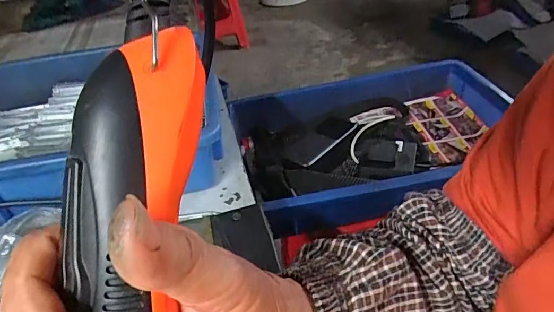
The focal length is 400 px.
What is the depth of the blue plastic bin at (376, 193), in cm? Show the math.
Opposite edges: (237, 139), (499, 88)
Actual size ≈ 41.2 cm
Size in pixels = √((499 - 237)² + (139 - 88)²) = 267 px
Depth = focal length × actual size / size in pixels = 400 × 41.2 / 267 = 61.7 cm
